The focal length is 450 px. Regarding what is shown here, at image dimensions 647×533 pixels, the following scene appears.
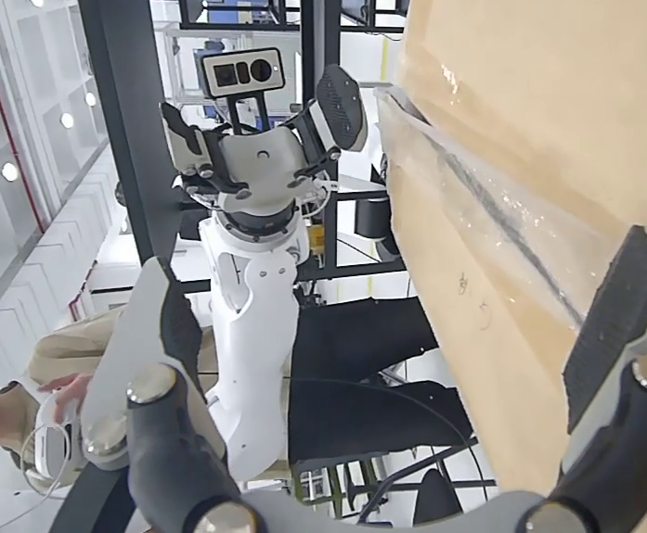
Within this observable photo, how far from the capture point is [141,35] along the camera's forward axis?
76.3 centimetres

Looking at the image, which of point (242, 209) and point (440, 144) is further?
point (242, 209)

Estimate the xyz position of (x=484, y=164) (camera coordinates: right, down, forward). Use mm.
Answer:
(62, -39, 168)

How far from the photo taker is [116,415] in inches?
3.42

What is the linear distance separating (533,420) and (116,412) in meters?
0.14

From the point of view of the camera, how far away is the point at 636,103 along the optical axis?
0.10 m

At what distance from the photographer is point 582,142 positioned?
11.6cm

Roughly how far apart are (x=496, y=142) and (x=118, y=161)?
676 mm

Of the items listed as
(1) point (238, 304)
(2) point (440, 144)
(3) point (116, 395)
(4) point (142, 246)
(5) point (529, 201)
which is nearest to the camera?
(3) point (116, 395)

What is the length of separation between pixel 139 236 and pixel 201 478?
0.78m

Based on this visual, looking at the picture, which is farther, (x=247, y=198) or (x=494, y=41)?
(x=247, y=198)

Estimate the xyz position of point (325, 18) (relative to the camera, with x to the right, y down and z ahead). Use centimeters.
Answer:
(-0.6, -37.7, 66.0)

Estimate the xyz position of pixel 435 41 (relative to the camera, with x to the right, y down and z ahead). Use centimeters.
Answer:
(5.5, -11.4, 21.3)

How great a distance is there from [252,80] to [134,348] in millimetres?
323

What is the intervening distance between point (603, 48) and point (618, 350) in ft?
0.28

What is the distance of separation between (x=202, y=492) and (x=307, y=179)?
0.29 metres

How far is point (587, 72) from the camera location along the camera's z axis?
0.11m

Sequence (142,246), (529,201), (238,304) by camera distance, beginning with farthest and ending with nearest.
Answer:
(142,246), (238,304), (529,201)

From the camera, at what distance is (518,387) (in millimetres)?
177

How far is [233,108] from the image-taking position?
0.38 metres

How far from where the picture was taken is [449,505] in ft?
4.18

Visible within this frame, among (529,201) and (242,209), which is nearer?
(529,201)

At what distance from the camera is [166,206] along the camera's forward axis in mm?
910
